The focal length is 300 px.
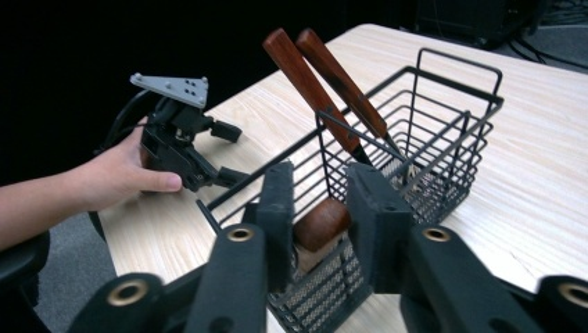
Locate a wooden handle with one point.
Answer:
[319, 224]

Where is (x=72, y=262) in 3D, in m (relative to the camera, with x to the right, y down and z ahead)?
(-0.867, 0.380, 1.174)

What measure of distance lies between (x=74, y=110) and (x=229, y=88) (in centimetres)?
54.5

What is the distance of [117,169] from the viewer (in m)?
0.323

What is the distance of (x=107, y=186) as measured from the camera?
322mm

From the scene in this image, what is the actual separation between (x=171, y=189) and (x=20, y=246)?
0.544 ft

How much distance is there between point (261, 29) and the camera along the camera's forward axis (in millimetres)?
1226

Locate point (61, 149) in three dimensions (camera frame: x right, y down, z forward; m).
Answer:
(-0.704, -0.052, 0.908)

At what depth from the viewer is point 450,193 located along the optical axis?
0.275 meters

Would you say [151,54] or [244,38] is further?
[244,38]

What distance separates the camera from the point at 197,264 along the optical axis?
1.034ft

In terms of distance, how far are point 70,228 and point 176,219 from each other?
4.183 feet

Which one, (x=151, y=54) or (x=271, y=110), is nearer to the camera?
(x=271, y=110)

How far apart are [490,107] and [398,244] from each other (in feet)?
0.619

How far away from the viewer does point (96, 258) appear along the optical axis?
116.9 cm

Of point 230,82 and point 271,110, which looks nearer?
point 271,110

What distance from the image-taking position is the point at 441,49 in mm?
508

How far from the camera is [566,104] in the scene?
0.365 metres
